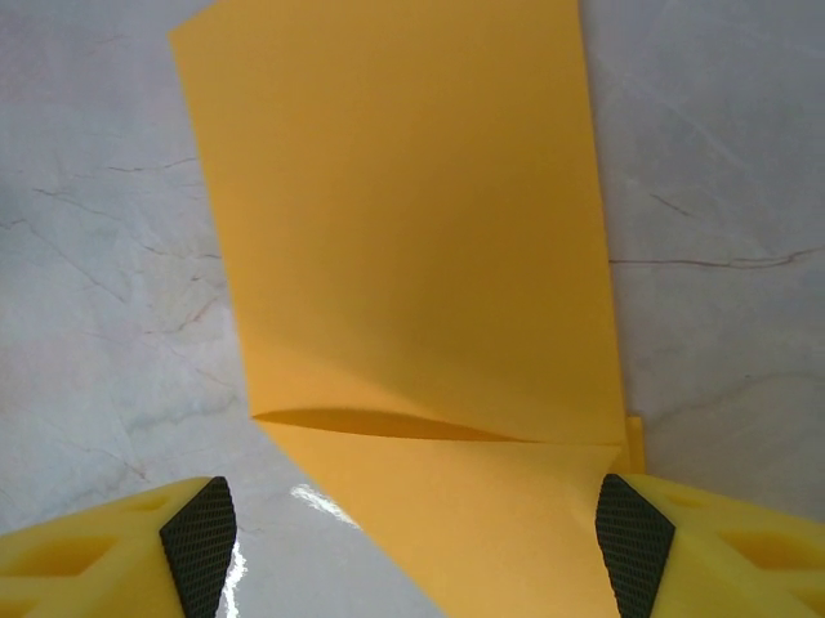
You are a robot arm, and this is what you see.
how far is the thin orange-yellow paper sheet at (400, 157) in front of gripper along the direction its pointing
3.8 cm
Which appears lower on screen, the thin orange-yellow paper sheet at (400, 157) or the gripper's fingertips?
the gripper's fingertips
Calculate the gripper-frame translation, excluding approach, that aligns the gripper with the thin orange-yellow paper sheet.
0.3 cm to the left and 5.5 cm up
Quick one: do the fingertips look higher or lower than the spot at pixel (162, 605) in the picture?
higher
